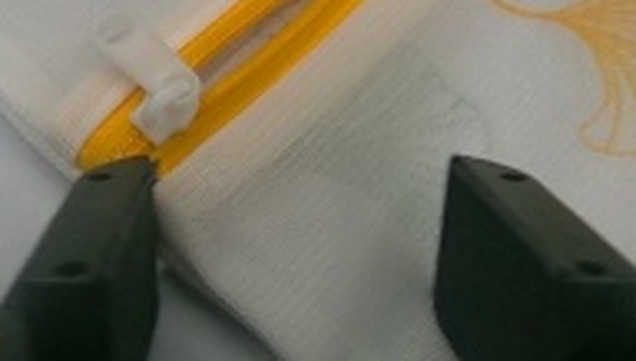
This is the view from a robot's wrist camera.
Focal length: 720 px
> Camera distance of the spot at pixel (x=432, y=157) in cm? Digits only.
11
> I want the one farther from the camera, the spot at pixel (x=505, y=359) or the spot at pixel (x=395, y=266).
spot at pixel (x=395, y=266)
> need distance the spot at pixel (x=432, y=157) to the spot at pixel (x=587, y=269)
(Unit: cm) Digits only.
4
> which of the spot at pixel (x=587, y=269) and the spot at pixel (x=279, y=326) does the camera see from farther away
spot at pixel (x=279, y=326)
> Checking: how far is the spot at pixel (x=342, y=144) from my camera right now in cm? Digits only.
11
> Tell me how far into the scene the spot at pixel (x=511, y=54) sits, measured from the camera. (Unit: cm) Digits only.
13
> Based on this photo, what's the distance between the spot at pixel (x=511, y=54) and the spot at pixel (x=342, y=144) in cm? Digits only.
4
